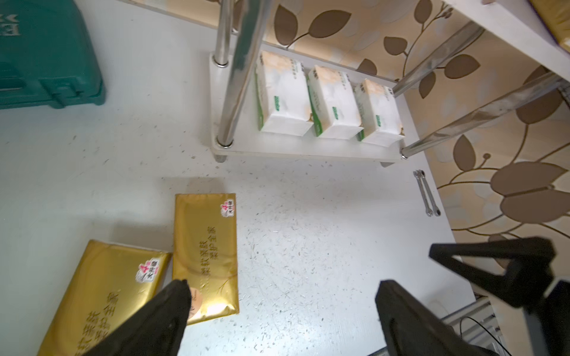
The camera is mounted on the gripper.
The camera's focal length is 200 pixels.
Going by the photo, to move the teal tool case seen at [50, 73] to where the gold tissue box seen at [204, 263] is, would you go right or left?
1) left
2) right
2) right
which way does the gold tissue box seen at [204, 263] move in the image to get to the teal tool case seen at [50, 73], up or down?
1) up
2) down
1) up
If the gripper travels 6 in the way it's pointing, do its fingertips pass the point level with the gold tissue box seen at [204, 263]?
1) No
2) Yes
2) Yes
